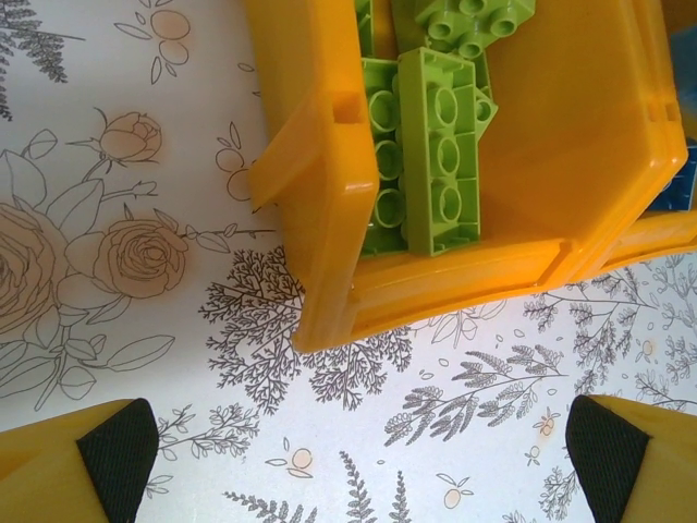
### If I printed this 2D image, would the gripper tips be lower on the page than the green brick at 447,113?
yes

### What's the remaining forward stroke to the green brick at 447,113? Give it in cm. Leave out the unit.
8

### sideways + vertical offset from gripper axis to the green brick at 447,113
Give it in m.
right: 0.03; up: 0.05

